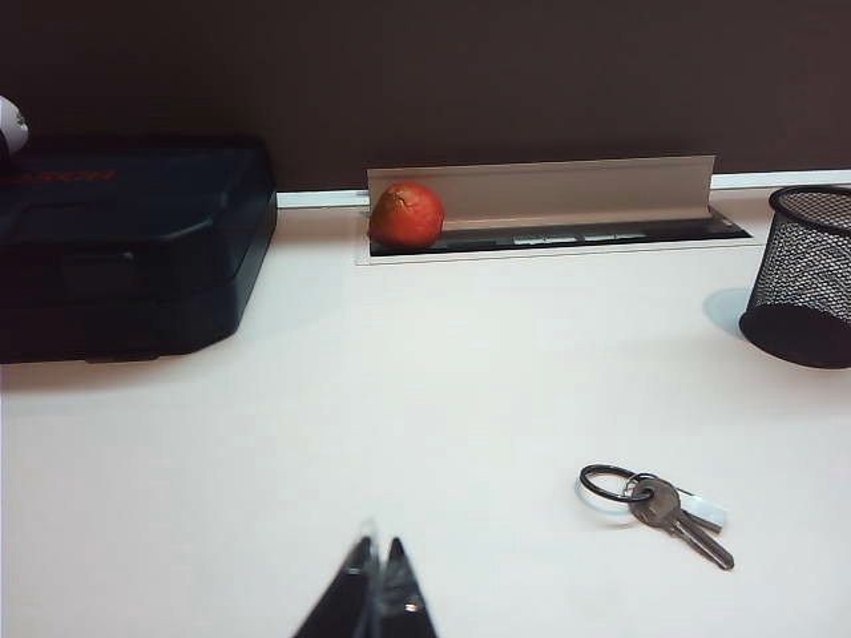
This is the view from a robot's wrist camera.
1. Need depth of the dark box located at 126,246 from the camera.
~15.1 inches
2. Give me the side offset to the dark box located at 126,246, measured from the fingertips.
left by 7.4 inches
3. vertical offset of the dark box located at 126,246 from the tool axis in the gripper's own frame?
down by 2.6 inches
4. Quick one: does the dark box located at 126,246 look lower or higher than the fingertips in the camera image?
higher
